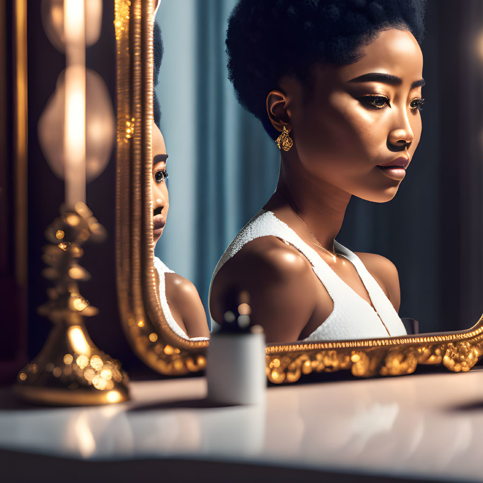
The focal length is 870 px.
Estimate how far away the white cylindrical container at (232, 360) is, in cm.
97.2
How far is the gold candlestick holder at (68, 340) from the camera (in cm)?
97.2
